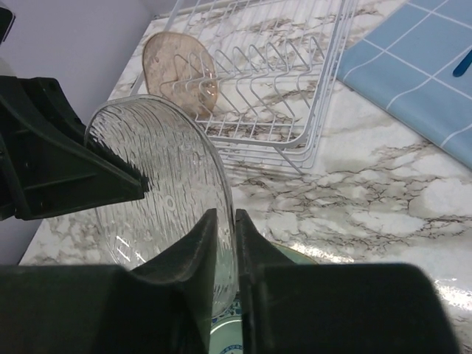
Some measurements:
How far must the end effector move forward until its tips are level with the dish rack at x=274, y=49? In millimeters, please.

415 millimeters.

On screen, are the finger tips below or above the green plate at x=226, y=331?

Above.

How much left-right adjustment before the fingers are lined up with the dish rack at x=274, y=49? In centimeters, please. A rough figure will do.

Right by 7 centimeters.

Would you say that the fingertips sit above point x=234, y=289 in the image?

Yes.

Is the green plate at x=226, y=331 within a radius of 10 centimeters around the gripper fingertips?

No.

